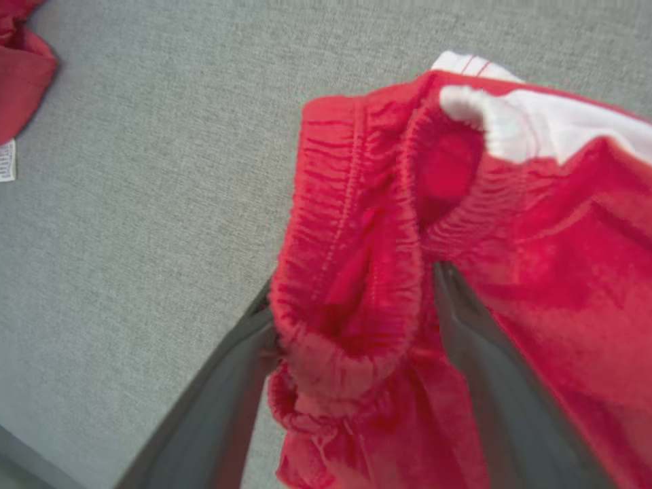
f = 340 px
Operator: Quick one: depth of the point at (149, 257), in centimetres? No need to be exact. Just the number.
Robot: 18
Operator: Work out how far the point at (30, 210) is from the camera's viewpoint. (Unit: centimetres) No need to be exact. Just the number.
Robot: 20
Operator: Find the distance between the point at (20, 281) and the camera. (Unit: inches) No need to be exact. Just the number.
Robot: 8
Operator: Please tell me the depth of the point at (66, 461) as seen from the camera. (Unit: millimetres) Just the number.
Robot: 225
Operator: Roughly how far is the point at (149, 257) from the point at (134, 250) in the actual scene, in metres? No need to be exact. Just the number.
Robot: 0.01
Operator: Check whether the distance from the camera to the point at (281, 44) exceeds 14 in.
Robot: Nope
